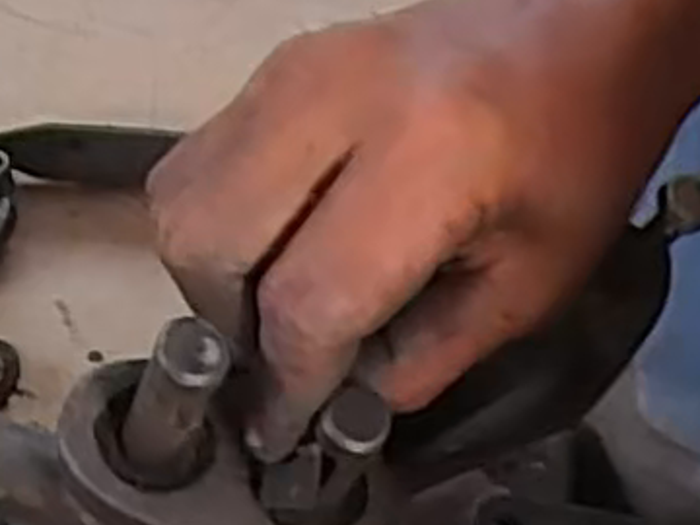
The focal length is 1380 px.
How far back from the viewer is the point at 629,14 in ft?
0.997

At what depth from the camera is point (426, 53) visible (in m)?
0.280

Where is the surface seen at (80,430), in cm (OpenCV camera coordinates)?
(-6.2, 3.9, 31.5)

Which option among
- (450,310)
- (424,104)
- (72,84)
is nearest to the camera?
(424,104)

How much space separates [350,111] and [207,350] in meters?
0.057

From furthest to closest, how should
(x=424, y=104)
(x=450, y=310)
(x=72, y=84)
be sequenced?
(x=72, y=84) → (x=450, y=310) → (x=424, y=104)

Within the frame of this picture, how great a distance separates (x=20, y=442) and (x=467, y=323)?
0.122 metres

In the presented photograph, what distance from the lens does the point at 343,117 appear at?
276 millimetres

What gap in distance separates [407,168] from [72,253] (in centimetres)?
47.9

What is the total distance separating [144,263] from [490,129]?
0.475m

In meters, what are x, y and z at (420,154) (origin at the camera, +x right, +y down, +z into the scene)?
(0.013, -0.021, 0.268)

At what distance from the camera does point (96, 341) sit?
705 millimetres

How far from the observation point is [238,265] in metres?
0.285

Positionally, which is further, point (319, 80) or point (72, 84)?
point (72, 84)

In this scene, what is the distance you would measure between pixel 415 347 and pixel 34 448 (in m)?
0.108

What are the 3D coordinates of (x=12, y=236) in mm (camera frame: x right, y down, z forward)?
(-177, -14, 715)

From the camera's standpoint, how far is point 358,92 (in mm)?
274

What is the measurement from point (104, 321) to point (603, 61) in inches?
18.00

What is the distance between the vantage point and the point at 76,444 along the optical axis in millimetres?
313

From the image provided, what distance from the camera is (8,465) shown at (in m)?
0.343

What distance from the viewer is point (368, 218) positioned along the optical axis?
0.272 metres
